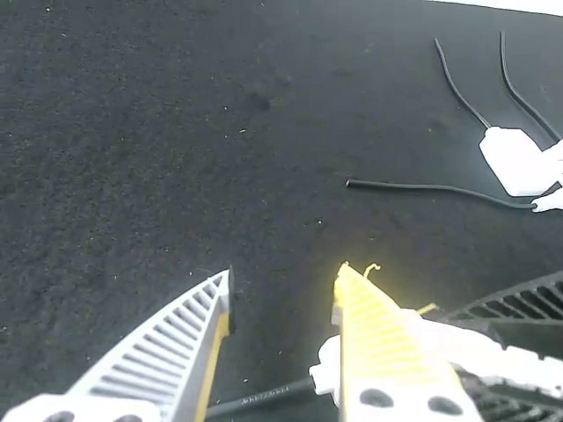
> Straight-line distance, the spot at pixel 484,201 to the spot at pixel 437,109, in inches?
3.5
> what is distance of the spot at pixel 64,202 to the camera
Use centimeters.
21.2
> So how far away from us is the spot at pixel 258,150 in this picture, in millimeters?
257
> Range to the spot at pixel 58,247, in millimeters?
197
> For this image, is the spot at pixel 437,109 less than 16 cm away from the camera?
no
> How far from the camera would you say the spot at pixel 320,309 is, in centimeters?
20.1
